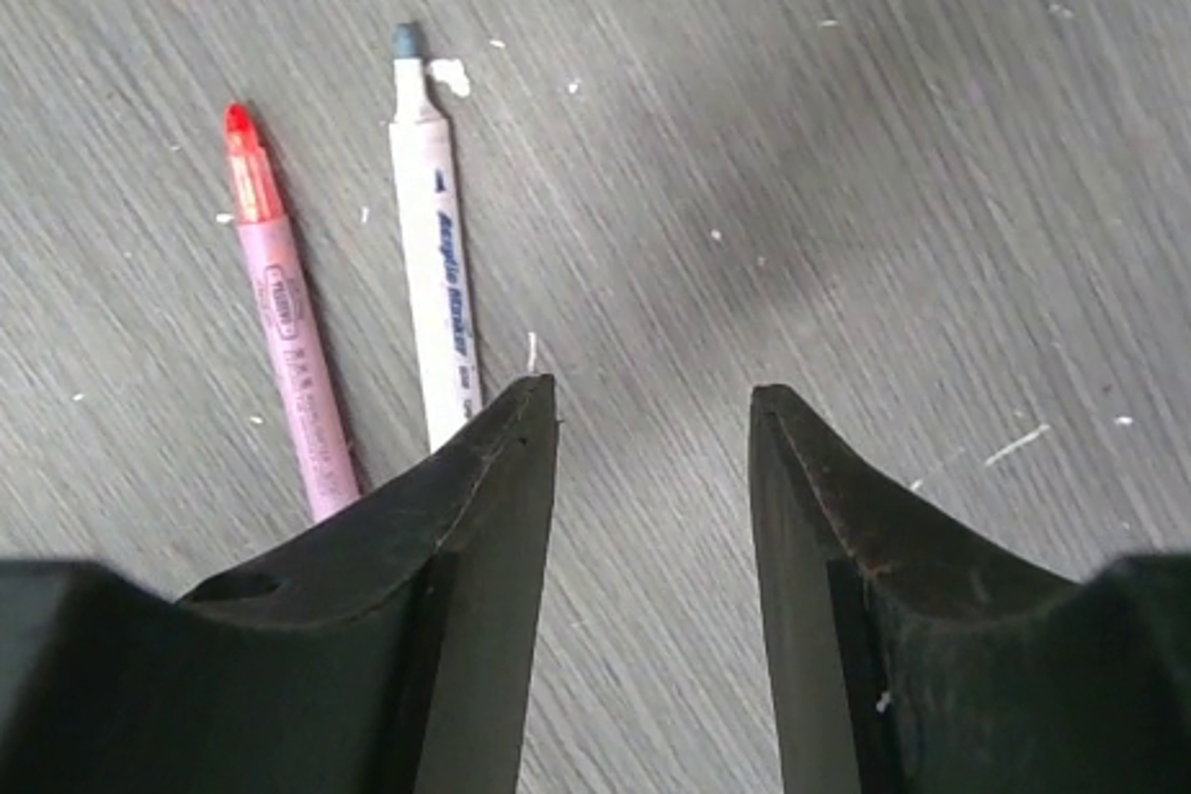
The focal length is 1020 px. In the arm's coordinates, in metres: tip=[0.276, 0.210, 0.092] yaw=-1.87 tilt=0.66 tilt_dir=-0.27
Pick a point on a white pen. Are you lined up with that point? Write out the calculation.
White pen: pixel (424, 148)
Where the gripper would land if lowered vertically: (663, 285)
Error right in the image ≈ -0.051 m
Error up in the image ≈ 0.032 m
Image right, in the arm's axes = (cos(yaw), sin(yaw)) = (cos(-1.87), sin(-1.87)) = (-0.295, -0.956)
Image up, in the arm's axes = (-sin(yaw), cos(yaw)) = (0.956, -0.295)
Move = error right × image right + error up × image up = -0.051 × (-0.295, -0.956) + 0.032 × (0.956, -0.295) = (0.046, 0.039) m
Goal = tip + move = (0.276, 0.210) + (0.046, 0.039) = (0.322, 0.249) m
Length of the move = √(0.046² + 0.039²) = 0.060 m
Lined up (within 0.02 m)? 0.060 ≥ 0.02, so no
